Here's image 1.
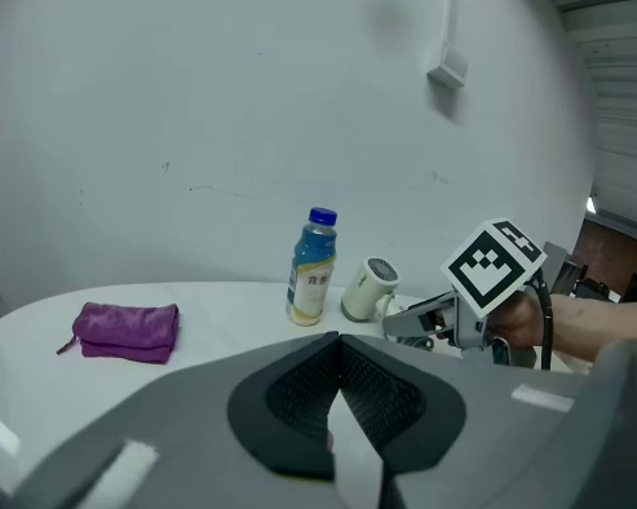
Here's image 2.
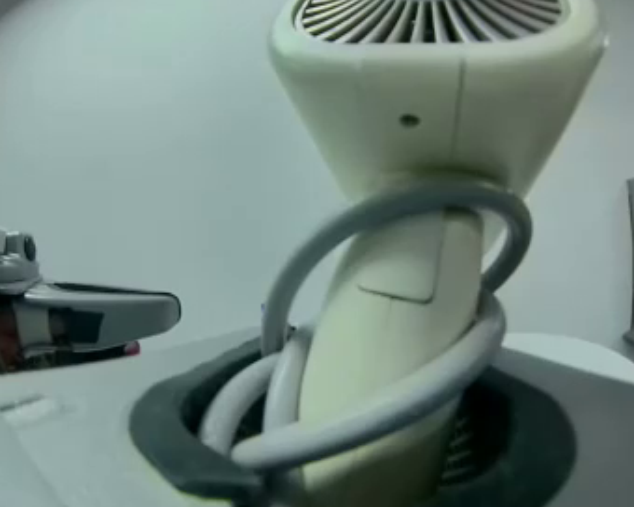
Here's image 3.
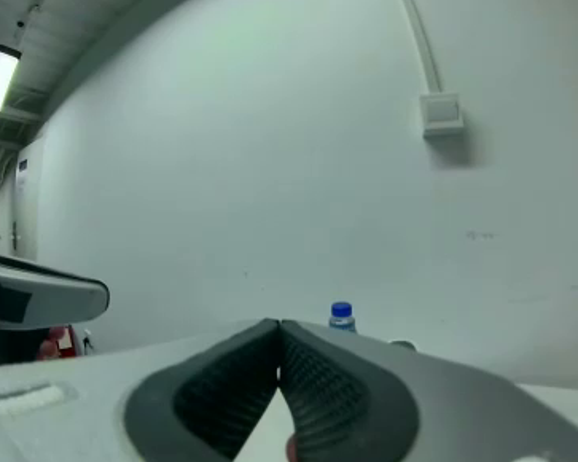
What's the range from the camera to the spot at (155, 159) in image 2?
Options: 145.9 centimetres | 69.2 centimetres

69.2 centimetres

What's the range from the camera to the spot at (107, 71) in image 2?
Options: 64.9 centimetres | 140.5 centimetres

64.9 centimetres

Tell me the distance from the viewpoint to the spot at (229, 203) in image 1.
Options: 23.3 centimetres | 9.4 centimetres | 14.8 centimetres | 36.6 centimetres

36.6 centimetres

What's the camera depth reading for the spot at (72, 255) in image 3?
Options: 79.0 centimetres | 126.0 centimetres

126.0 centimetres

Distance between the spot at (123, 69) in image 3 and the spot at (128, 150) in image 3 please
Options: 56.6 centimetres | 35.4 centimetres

56.6 centimetres

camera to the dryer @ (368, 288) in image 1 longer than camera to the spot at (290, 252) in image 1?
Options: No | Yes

No

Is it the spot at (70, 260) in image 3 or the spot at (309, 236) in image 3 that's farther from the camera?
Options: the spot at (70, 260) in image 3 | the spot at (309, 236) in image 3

the spot at (70, 260) in image 3

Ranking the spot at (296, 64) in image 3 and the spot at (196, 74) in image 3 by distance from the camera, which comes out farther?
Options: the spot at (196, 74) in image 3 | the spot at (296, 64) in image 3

the spot at (196, 74) in image 3

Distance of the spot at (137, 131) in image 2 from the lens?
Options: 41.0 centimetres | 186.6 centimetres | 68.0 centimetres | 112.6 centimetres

68.0 centimetres

